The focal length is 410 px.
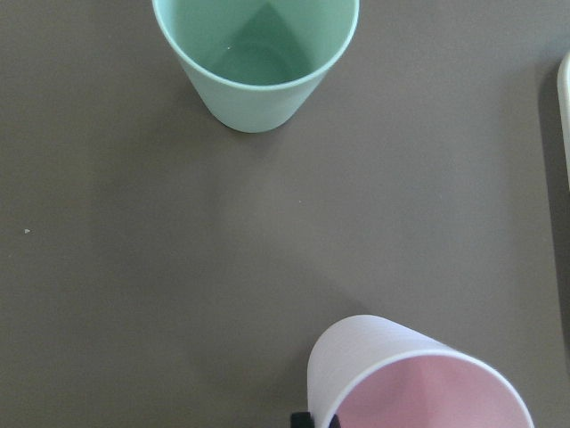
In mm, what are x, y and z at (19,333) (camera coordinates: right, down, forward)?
(-135, 59, 208)

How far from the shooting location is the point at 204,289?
22.1 centimetres

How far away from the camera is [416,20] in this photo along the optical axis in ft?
0.825

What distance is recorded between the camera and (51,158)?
0.720 ft

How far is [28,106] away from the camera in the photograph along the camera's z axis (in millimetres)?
221

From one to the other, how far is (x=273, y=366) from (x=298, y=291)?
0.136 ft

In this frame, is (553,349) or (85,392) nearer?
(85,392)

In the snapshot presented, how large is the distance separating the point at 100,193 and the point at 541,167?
0.256 meters

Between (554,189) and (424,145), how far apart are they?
0.085m

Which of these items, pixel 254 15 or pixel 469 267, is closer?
pixel 254 15

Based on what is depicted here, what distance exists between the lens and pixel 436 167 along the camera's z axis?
0.243 metres

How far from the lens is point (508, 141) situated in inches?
9.84

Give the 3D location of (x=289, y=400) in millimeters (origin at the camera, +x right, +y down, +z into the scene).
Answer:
(2, 98, 220)

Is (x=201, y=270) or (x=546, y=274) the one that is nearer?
(x=201, y=270)

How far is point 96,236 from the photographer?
0.218 metres

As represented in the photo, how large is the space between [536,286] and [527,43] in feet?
0.495

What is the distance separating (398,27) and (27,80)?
0.700ft

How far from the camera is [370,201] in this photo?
237mm

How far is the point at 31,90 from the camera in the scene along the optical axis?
0.222 metres

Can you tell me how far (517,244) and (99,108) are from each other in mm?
250

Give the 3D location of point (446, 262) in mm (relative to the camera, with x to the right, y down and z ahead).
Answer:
(92, 26, 238)
